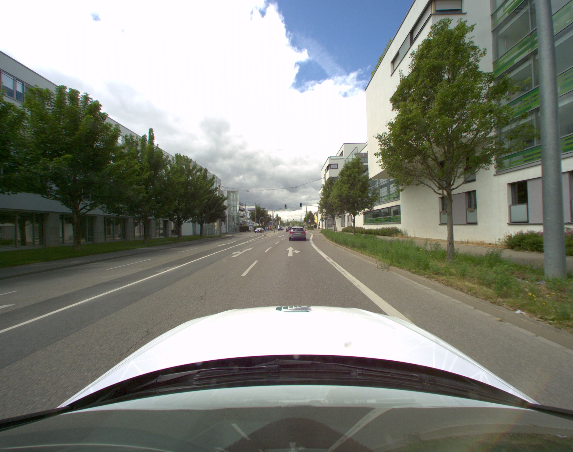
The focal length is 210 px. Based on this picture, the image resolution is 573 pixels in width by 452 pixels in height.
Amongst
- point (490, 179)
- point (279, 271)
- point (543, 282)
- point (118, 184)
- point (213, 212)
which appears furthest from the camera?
point (213, 212)

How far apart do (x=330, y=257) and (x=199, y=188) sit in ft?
84.0

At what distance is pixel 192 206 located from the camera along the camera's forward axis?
2933 centimetres

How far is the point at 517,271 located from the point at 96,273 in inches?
561

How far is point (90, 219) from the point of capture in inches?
979

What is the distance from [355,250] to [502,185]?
30.9 ft

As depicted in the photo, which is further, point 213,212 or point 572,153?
point 213,212

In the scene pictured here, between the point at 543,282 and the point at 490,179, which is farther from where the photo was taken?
the point at 490,179

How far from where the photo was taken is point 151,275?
7.36 m

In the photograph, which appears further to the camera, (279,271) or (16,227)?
(16,227)

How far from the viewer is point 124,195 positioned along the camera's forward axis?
56.1 ft

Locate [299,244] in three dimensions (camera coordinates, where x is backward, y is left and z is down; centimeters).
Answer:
(-1776, -73, 162)

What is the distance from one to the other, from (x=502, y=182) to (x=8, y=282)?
2305 centimetres

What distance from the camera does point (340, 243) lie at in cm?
1610

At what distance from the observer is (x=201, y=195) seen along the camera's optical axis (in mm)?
31916

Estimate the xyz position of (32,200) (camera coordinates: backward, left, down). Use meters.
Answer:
(-18.42, 22.19, -2.04)

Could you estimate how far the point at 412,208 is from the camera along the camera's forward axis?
2153 centimetres

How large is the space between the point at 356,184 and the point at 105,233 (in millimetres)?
29585

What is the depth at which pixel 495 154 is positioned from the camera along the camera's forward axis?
293 inches

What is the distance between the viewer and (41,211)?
19174 millimetres

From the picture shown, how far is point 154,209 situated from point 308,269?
64.1 ft

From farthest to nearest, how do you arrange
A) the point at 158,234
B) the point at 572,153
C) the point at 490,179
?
the point at 158,234
the point at 490,179
the point at 572,153

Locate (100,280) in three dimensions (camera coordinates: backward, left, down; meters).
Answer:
(-6.93, 6.16, 1.77)
